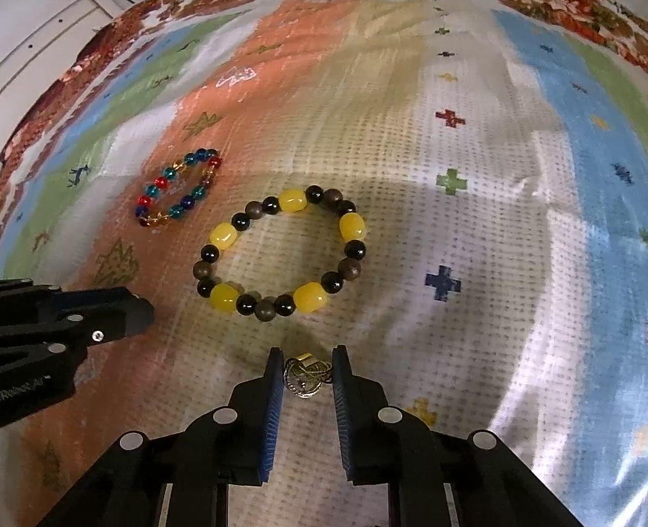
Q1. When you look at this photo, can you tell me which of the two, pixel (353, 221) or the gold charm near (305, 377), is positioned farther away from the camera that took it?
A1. Pixel (353, 221).

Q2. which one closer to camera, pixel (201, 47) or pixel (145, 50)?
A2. Pixel (201, 47).

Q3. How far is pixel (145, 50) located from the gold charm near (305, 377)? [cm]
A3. About 64.1 centimetres.

